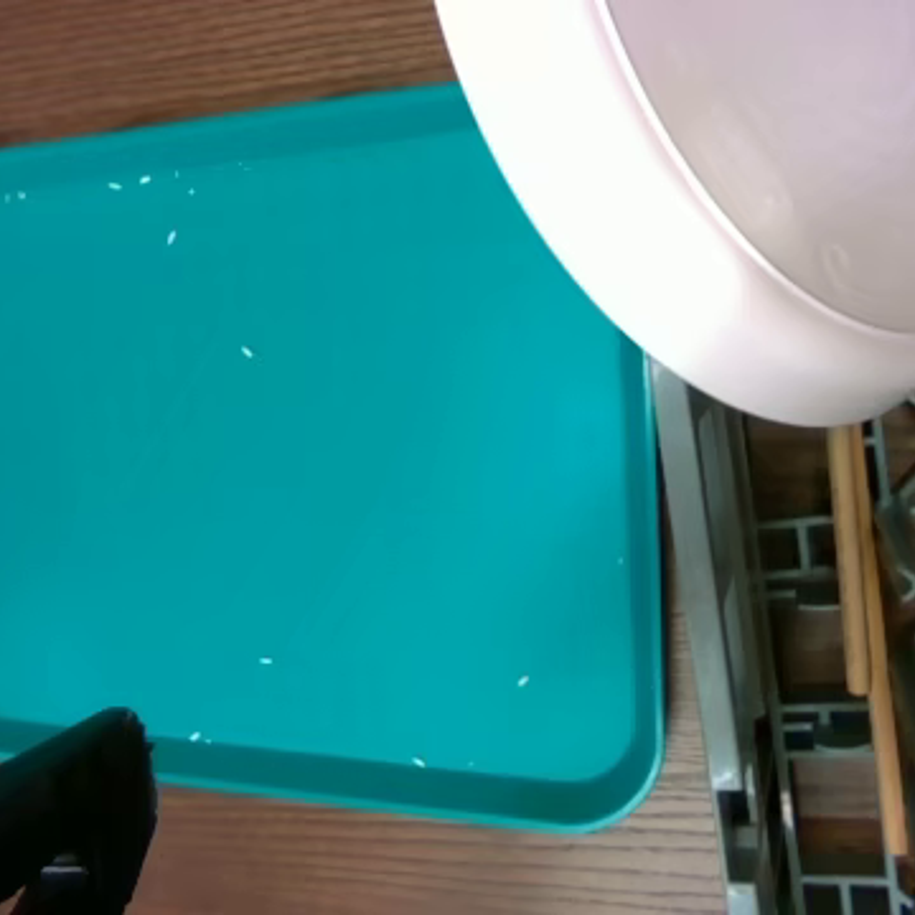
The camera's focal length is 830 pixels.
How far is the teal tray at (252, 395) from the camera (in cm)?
36.8
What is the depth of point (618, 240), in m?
0.14
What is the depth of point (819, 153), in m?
0.16
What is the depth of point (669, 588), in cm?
32.6
